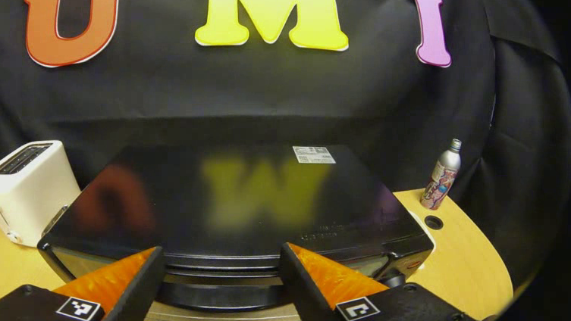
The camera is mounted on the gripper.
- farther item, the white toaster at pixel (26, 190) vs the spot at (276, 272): The white toaster at pixel (26, 190).
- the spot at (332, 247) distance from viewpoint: 0.155 meters.
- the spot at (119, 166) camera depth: 0.217 meters.
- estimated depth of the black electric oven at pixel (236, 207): 0.184 meters.
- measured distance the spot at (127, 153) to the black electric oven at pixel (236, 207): 0.171 meters.
